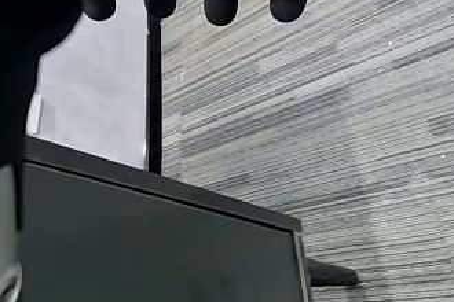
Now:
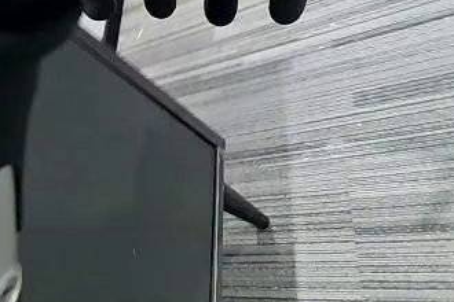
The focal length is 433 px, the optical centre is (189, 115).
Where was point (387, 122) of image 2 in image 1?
out of view
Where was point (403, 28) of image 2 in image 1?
out of view
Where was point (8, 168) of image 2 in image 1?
on the gripper
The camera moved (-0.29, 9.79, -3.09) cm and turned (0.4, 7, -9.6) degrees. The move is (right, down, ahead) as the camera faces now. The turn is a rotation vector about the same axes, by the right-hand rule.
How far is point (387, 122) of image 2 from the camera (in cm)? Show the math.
Match in image 1: out of view, so can't triangulate
Depth ≈ 64.7 cm
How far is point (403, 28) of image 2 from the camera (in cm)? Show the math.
Match in image 1: out of view, so can't triangulate
Depth ≈ 70.0 cm
